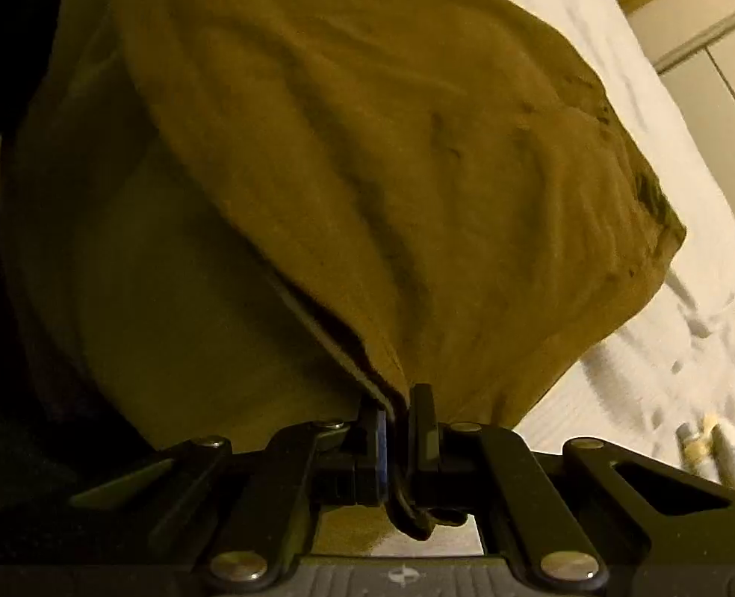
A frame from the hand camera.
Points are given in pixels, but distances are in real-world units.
Any idea how far the spot at pixel 258,558 is from the spot at pixel 729,341?
Answer:
roughly 0.610 metres
Tell me how far into the scene the spot at pixel 228,4 sits, measured from the camera.
Answer:
roughly 0.148 metres
What's the camera depth reading for the spot at pixel 685,74?
Answer:
roughly 1.920 metres
In this picture, how far from the camera is the spot at pixel 258,558?
Answer:
roughly 0.059 metres
